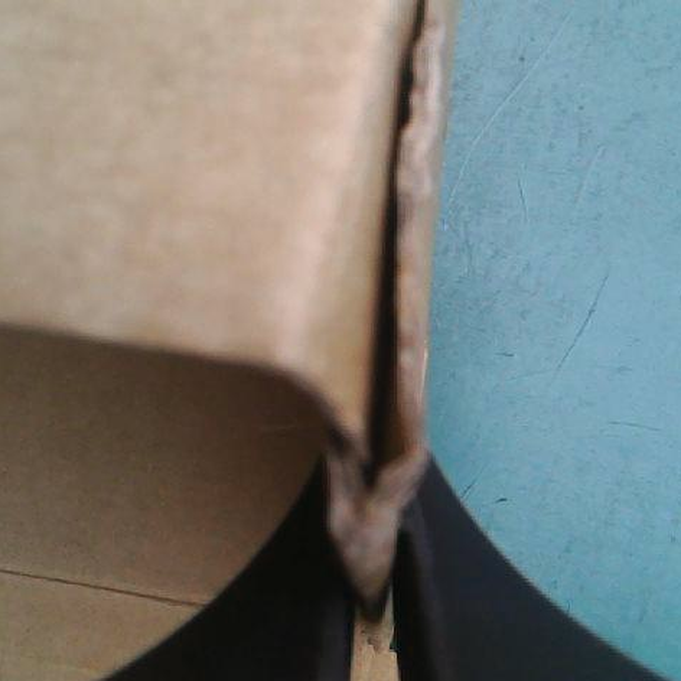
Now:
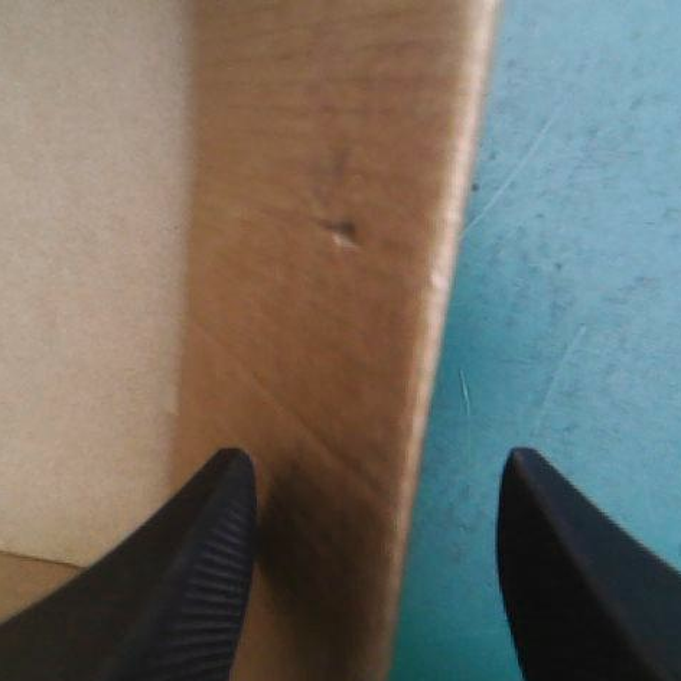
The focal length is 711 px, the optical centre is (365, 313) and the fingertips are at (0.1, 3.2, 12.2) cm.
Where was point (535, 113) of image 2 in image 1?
[559, 12]
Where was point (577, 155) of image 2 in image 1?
[587, 37]
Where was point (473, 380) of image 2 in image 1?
[529, 187]
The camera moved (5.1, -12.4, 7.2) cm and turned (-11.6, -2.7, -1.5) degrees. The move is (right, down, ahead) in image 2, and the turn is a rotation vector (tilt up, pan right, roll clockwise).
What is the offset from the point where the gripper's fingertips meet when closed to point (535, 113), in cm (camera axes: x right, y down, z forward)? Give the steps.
Same point in image 1: (559, 12)
Lens distortion: small
Without the rotation = (559, 12) rotated by (11.6, 2.7, 1.5) degrees = (632, -176)
Disparity in y = -176 - 113 = -289 px
Pixels from centre = -176 - 313 = -489 px
Depth = (focal length × move down - pixels from centre × move ahead) / disparity = (711 × (-12.4) - (-489) × 7.2) / (-289) = (-8816.4 - (-3520.8)) / (-289) = -5295.6 / (-289) = 18.3 cm
Right of the camera = (x - centre x) × depth / focal length = (535 - 365) × 18.3 / 711 = 4.4 cm
Down from the camera = (y - centre y) × depth / focal length = (113 - 313) × 18.3 / 711 = -5.1 cm
Offset = (right, down, depth) - fingertips = (4.4, -5.1, 18.3) - (0.1, 3.2, 12.2) = (4.3, -8.3, 6.1) cm
Between the fingers? no
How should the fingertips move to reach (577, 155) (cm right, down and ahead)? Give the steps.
Same point in image 1: (587, 37)
Lens distortion: small
Without the rotation = (587, 37) rotated by (11.6, 2.7, 1.5) degrees = (661, -145)
Disparity in y = -145 - 155 = -300 px
Pixels from centre = -145 - 313 = -458 px
Depth = (focal length × move down - pixels from centre × move ahead) / disparity = (711 × (-12.4) - (-458) × 7.2) / (-300) = (-8816.4 - (-3297.6)) / (-300) = -5518.8 / (-300) = 18.4 cm
Right of the camera = (x - centre x) × depth / focal length = (577 - 365) × 18.4 / 711 = 5.5 cm
Down from the camera = (y - centre y) × depth / focal length = (155 - 313) × 18.4 / 711 = -4.1 cm
Offset = (right, down, depth) - fingertips = (5.5, -4.1, 18.4) - (0.1, 3.2, 12.2) = (5.4, -7.3, 6.2) cm
Between the fingers? no
